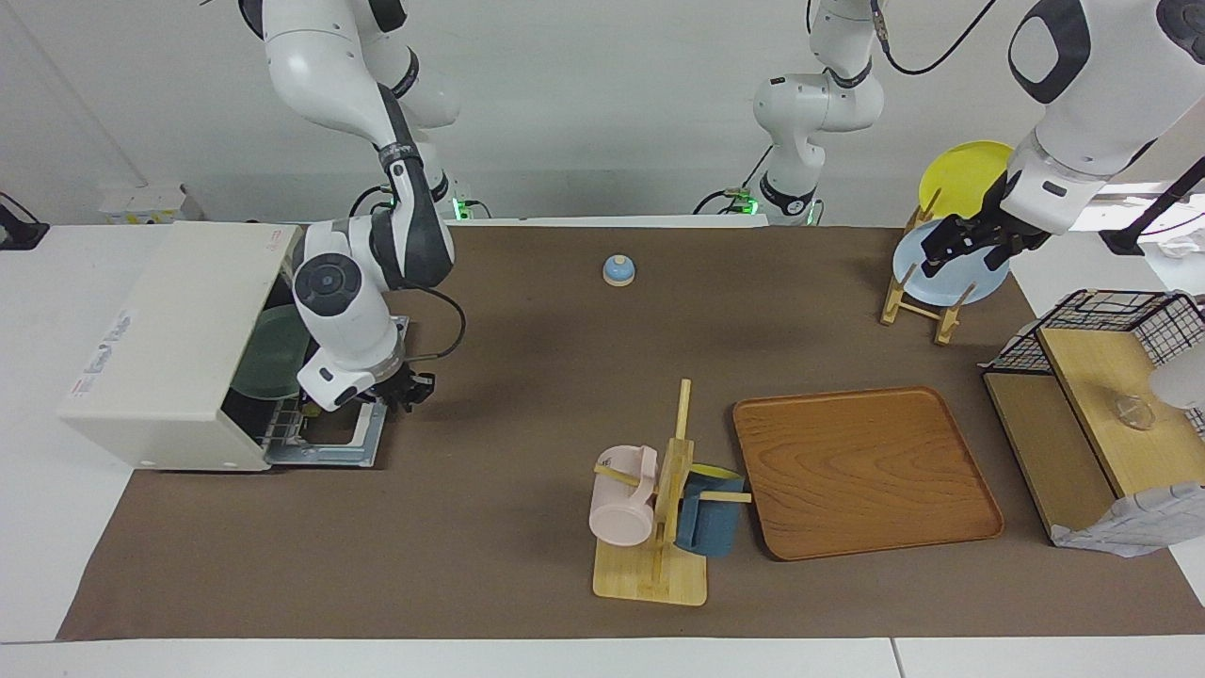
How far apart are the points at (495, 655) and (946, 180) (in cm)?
114.7
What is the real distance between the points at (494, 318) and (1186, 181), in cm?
137.9
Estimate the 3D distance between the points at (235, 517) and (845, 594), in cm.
90.4
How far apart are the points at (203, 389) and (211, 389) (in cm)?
1.0
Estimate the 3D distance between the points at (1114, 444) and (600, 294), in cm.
82.0
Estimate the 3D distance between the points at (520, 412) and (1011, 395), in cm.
84.9
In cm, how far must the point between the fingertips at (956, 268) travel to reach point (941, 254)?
8.6
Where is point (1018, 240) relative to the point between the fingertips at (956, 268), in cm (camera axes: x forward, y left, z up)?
-8.0, -2.4, 2.4
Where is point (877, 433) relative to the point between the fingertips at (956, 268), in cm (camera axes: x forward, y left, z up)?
19.9, 1.0, -25.0
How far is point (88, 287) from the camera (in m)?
1.117
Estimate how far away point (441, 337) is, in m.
1.070
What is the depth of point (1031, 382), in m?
1.016
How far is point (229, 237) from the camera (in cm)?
92.3
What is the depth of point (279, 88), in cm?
68.5
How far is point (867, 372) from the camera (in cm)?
103.8
